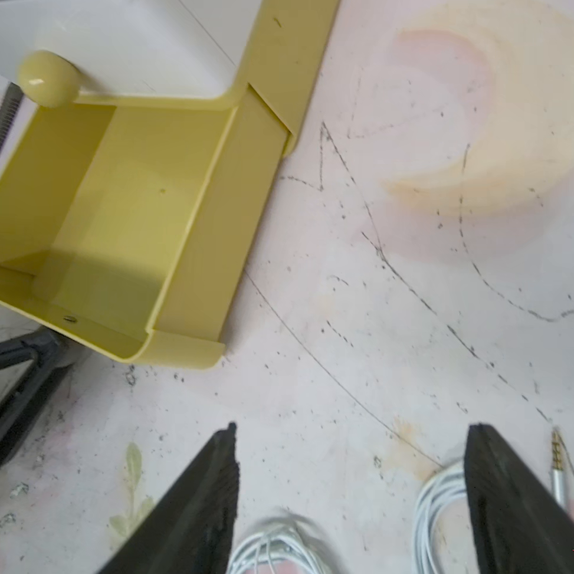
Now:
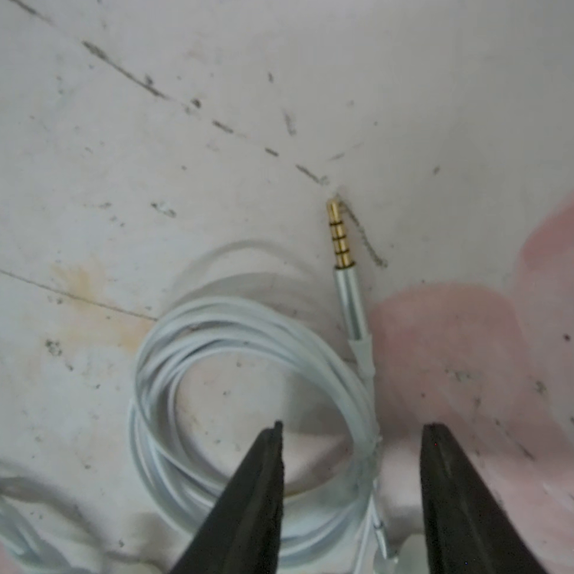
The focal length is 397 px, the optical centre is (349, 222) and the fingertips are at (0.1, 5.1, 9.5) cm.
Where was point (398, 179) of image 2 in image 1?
out of view
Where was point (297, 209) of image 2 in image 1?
[533, 430]
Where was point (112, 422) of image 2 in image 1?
[392, 522]
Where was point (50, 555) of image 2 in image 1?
out of view
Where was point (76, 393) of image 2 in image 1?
[379, 495]
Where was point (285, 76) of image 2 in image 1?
[537, 366]
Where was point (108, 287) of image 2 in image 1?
[420, 438]
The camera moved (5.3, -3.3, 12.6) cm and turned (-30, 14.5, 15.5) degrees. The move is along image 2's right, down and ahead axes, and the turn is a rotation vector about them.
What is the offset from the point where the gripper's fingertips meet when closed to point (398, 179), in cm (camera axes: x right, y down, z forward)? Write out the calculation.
In image 1: out of view, so can't triangulate
Depth ≈ 8.7 cm
Right of the camera = (x - centre x) × depth / focal length = (398 - 349) × 8.7 / 397 = 1.1 cm
Down from the camera = (y - centre y) × depth / focal length = (179 - 222) × 8.7 / 397 = -0.9 cm
From the fingertips = (right, down, depth) - fingertips = (1.1, -0.9, 8.7) - (0.1, 5.1, 9.5) = (1.0, -6.0, -0.8) cm
Between the fingers? no
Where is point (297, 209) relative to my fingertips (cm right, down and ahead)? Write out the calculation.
In image 1: (533, 430)
Lens distortion: small
With the camera's turn undone = (533, 430) rotated by (30, -14.5, -15.5) degrees = (425, 167)
Shift in x = 425 - 297 = 128 px
Pixels from centre = 425 - 349 = 76 px
Depth = (focal length × move right - pixels from centre × move ahead) / shift = (397 × 5.3 - 76 × 12.6) / 128 = (2104.1 - 957.6) / 128 = 1146.5 / 128 = 9.0 cm
Right of the camera = (x - centre x) × depth / focal length = (297 - 349) × 9.0 / 397 = -1.2 cm
Down from the camera = (y - centre y) × depth / focal length = (209 - 222) × 9.0 / 397 = -0.3 cm
From the fingertips = (right, down, depth) - fingertips = (-1.2, -0.3, 9.0) - (0.1, 5.1, 9.5) = (-1.3, -5.4, -0.5) cm
Between the fingers? no
